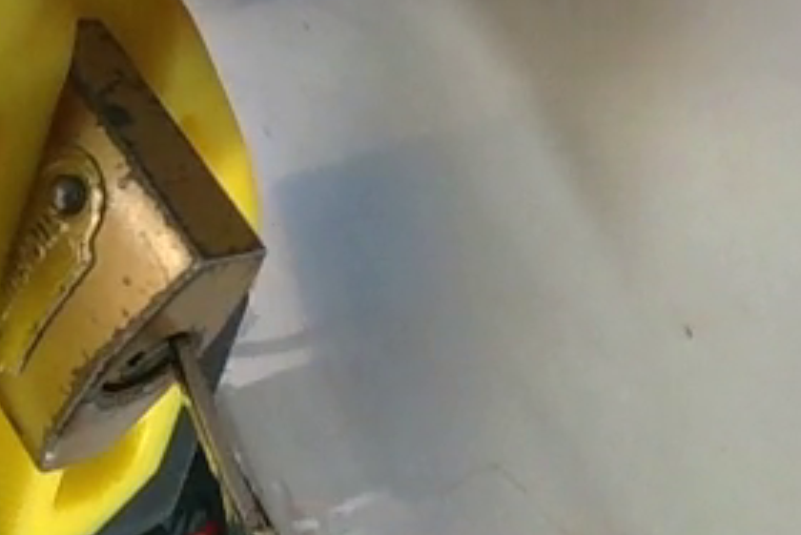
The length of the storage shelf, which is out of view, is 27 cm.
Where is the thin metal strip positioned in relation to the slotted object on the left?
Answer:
The thin metal strip is in the slot on the lower face of the brass padlock.
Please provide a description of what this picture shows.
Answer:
The picture shows a worn brass padlock with a thin metal strip in its keyhole, set against yellow and dark parts at the left, with a plain pale grey surface filling the rest of the view.
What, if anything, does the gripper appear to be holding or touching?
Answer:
The yellow part at the left edge, which may belong to the gripper, appears to be against a brass padlock.
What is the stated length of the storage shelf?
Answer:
27 cm
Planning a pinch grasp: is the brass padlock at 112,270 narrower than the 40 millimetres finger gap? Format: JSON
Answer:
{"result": true}
